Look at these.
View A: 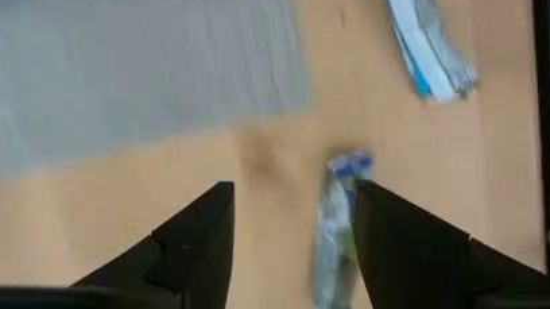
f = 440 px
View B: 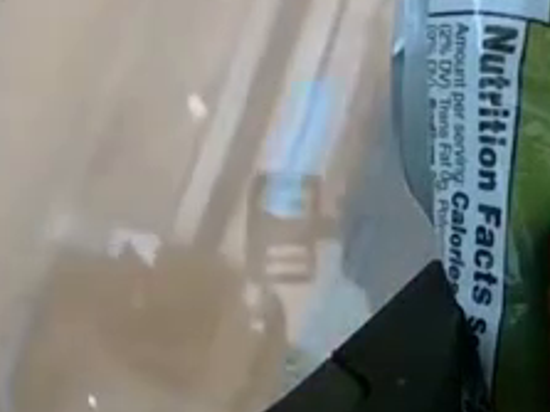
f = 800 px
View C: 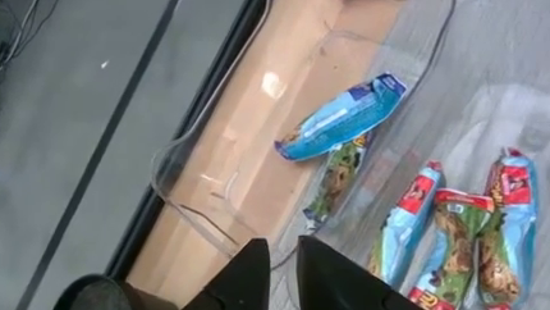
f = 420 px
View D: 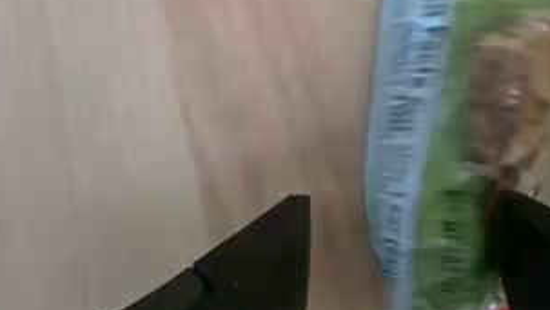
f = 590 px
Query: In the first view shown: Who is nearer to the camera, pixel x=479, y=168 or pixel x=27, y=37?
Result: pixel x=27, y=37
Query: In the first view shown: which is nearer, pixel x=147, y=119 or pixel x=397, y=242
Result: pixel x=397, y=242
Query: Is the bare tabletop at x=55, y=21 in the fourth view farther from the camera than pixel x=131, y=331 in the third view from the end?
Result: no
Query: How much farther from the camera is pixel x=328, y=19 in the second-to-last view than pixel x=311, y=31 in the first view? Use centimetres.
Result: 17.0
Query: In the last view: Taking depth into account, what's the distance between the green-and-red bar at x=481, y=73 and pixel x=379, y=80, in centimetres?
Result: 2.0
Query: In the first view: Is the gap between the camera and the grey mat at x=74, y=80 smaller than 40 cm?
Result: yes
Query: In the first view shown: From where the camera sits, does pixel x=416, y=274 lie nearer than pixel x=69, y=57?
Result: yes
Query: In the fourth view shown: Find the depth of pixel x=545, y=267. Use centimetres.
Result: 8.0
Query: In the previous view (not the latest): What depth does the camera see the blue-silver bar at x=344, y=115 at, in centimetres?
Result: 38.8
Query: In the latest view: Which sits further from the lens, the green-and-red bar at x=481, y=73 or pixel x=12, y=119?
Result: pixel x=12, y=119
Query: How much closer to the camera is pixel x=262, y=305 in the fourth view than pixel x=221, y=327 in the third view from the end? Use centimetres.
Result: 15.2
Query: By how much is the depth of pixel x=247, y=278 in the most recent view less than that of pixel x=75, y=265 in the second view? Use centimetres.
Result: 15.5
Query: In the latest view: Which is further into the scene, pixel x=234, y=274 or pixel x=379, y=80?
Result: pixel x=379, y=80
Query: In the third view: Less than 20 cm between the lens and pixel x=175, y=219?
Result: no
